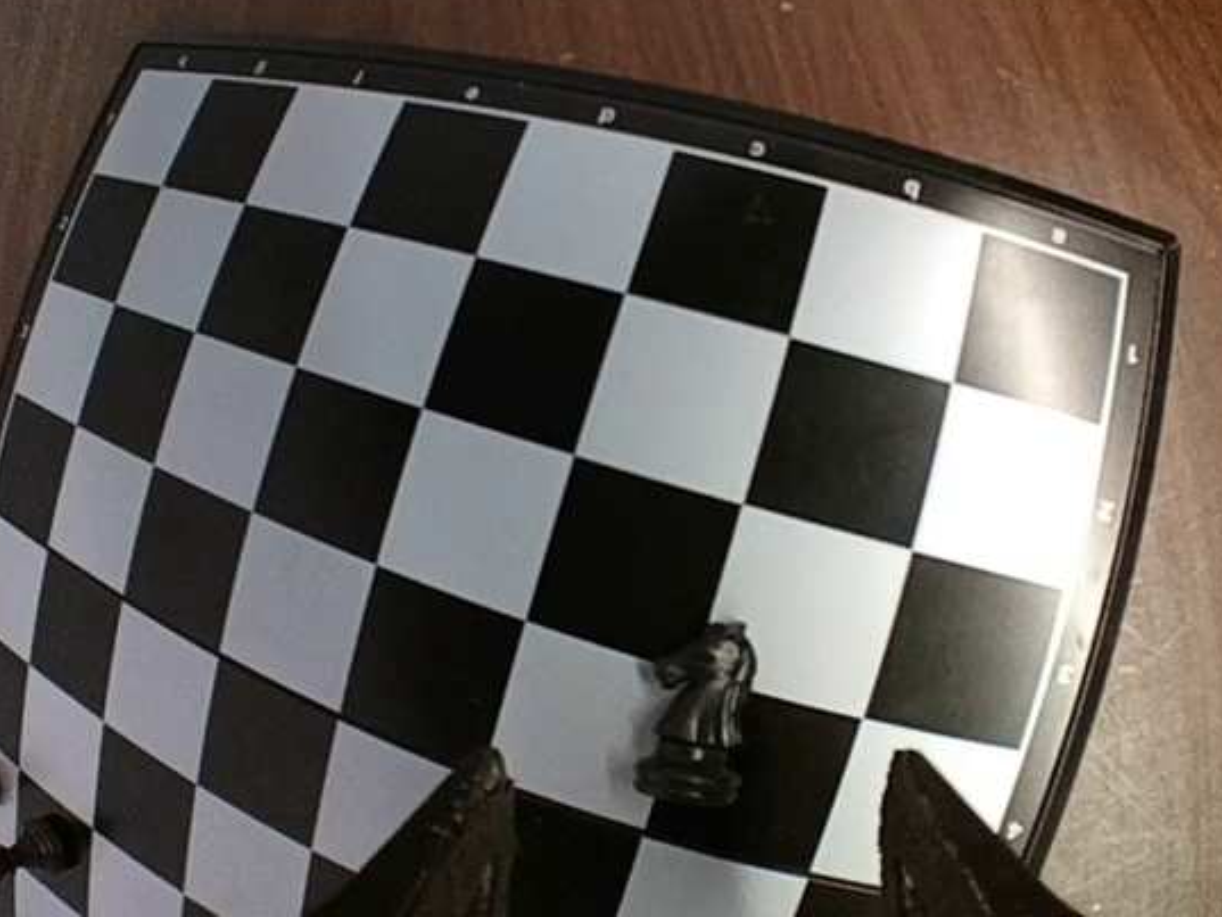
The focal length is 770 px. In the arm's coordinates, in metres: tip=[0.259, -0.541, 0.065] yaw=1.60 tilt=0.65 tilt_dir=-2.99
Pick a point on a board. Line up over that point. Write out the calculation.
Board: pixel (438, 381)
Where the gripper would land: (710, 748)
Offset right in the image ≈ -0.053 m
Offset up in the image ≈ 0.064 m
Image right, in the arm's axes = (cos(yaw), sin(yaw)) = (cos(1.60), sin(1.60)) = (-0.029, 1.000)
Image up, in the arm's axes = (-sin(yaw), cos(yaw)) = (-1.000, -0.029)
Move = offset right × image right + offset up × image up = -0.053 × (-0.029, 1.000) + 0.064 × (-1.000, -0.029) = (-0.062, -0.055) m
New position = tip + move = (0.259, -0.541) + (-0.062, -0.055) = (0.197, -0.596) m
Length of the move = √((-0.062)² + (-0.055)²) = 0.083 m
Lined up before moving (within 0.02 m)? 0.083 ≥ 0.02, so no
